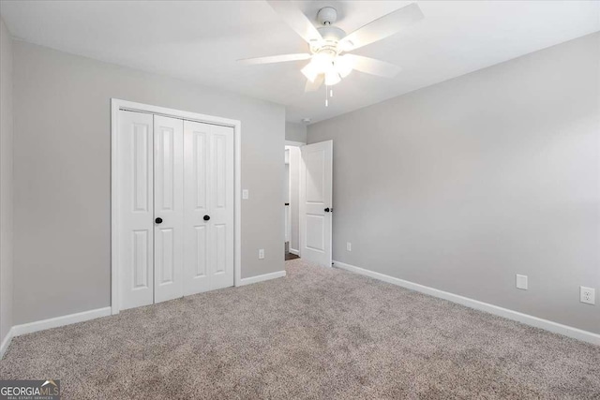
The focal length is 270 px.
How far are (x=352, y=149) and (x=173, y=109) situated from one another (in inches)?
95.8

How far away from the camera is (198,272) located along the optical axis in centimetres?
319

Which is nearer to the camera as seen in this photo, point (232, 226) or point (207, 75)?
point (207, 75)

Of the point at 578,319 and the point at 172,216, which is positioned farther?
the point at 172,216

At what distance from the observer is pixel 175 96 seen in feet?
9.71

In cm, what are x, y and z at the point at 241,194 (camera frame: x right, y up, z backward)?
(-74, 7, -346)

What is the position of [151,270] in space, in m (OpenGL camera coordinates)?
(-1.55, -0.73, -2.87)

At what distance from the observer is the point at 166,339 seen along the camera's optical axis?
7.10 feet

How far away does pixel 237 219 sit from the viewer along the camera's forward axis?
3.42 m

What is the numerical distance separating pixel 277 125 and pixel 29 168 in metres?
2.54

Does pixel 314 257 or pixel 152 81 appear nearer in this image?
pixel 152 81

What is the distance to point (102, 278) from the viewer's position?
2576mm

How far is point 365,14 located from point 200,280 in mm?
3026

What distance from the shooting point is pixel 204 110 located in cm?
315

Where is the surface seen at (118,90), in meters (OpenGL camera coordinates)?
(-1.74, 1.05, -2.63)

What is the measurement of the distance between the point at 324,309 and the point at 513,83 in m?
2.76

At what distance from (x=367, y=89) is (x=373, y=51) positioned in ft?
2.85

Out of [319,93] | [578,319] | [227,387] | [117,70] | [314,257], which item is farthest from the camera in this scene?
[314,257]

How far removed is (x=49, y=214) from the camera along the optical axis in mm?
2338

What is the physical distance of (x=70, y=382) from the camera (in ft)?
5.44

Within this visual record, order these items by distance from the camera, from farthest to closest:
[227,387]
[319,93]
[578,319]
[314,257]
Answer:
[314,257] → [319,93] → [578,319] → [227,387]

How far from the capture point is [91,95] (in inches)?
98.6

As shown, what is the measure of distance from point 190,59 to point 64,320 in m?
2.57
